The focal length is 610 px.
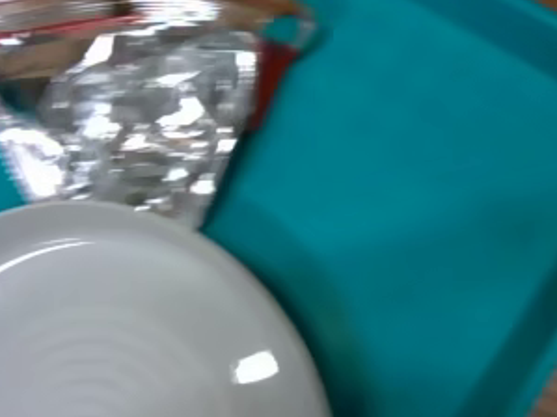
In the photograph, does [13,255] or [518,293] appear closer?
[518,293]

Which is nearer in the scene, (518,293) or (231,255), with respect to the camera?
(518,293)

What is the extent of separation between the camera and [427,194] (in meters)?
0.214

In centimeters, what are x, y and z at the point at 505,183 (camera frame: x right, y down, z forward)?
(8.0, -0.9, 20.8)

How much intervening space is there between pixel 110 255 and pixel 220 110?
64 mm

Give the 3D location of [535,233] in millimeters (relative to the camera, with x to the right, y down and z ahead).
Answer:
(89, 9, 203)

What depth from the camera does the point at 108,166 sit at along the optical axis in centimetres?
21.9

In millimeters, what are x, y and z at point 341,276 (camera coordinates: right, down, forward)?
(23, 25, 216)

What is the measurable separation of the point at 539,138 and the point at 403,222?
5.6 centimetres

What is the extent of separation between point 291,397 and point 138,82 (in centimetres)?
11.7

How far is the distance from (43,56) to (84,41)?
17 millimetres

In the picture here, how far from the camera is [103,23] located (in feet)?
0.688

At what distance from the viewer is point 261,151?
23.1cm

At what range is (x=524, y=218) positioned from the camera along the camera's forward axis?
0.671ft

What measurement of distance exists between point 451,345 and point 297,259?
6.3 cm

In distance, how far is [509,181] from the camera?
0.682 feet

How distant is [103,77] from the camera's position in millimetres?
213

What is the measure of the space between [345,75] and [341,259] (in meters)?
0.069

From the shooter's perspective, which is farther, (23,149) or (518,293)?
(23,149)

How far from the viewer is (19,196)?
0.825 ft

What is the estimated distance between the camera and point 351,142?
0.735 feet
